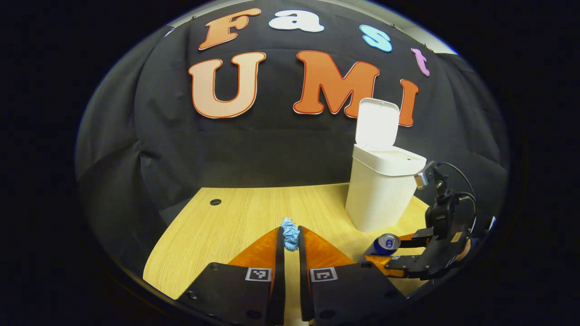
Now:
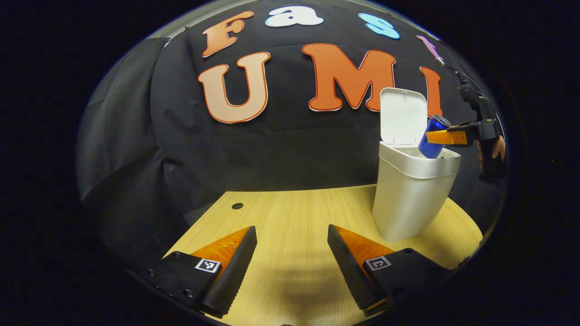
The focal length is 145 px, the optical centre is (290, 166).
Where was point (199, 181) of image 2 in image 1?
[176, 176]
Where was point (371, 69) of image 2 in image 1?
[355, 79]
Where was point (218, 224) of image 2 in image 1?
[198, 221]
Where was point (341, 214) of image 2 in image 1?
[317, 209]
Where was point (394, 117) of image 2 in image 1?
[369, 123]
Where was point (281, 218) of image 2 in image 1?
[261, 213]
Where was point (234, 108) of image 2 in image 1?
[220, 104]
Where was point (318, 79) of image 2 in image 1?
[306, 84]
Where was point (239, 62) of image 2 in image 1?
[234, 59]
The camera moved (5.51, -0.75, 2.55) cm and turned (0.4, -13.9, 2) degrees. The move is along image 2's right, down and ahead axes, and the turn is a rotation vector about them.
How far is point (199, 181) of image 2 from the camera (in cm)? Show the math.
In image 1: (176, 176)
Lens distortion: too large to triangulate
Estimated depth ≈ 59.4 cm
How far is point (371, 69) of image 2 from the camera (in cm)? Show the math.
In image 1: (355, 79)
Lens distortion: too large to triangulate
Estimated depth ≈ 35.2 cm
